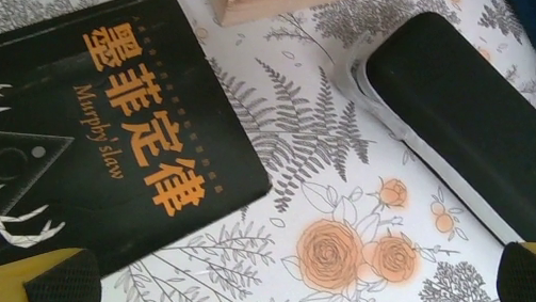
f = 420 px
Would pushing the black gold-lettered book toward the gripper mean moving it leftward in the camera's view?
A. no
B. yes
A.
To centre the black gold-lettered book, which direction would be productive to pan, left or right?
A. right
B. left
B.
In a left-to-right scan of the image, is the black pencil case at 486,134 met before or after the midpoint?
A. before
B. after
B.
